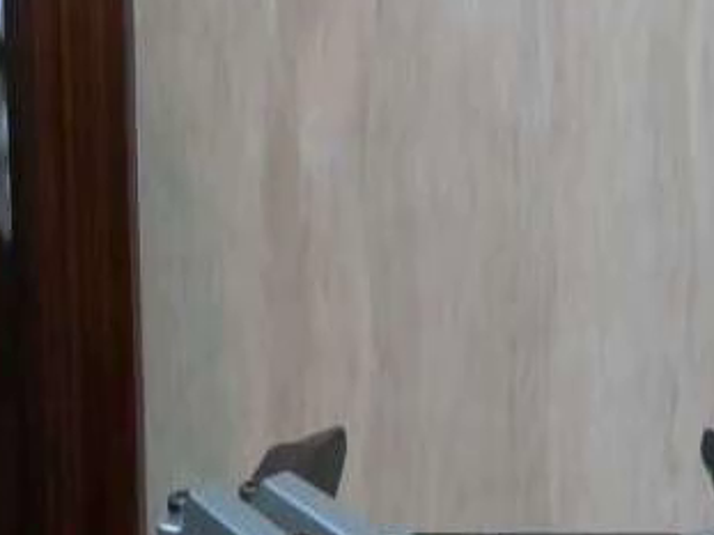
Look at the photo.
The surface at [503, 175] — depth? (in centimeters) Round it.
Looking through the camera, the surface at [503, 175] is about 59 cm away.

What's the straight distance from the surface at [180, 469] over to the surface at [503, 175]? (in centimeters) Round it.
The 3D distance between the surface at [180, 469] and the surface at [503, 175] comes to 29 cm.

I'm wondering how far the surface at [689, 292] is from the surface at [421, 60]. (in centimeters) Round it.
The real-world distance between the surface at [421, 60] and the surface at [689, 292] is approximately 26 cm.

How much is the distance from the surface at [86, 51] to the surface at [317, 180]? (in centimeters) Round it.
The distance from the surface at [86, 51] to the surface at [317, 180] is 18 cm.

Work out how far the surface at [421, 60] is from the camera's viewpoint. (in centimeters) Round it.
In camera coordinates, the surface at [421, 60] has a depth of 58 cm.

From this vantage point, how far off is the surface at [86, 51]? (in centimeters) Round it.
The depth of the surface at [86, 51] is 59 cm.

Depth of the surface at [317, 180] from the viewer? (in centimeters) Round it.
Measured from the camera, the surface at [317, 180] is 60 cm away.

